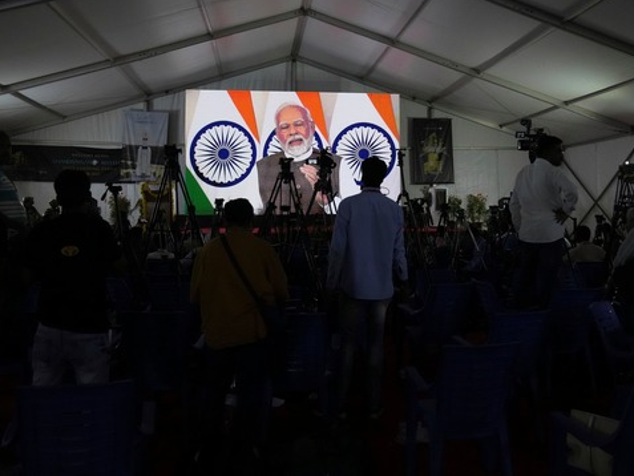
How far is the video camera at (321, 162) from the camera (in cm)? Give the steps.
Endpoints: (305, 162), (336, 162)
Real size ≈ 32.1 cm
Apparent size = 336 - 305 = 31 px
Focal length ≈ 560 px
Depth = focal length × real size / apparent size = 560 × 32.1 / 31 = 579.9 cm
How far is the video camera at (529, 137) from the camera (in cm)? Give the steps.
Endpoints: (532, 121), (517, 148)
Real size ≈ 30.3 cm
Apparent size = √((532 - 517)² + (148 - 121)²) = 31 px
Depth = focal length × real size / apparent size = 560 × 30.3 / 31 = 547.4 cm
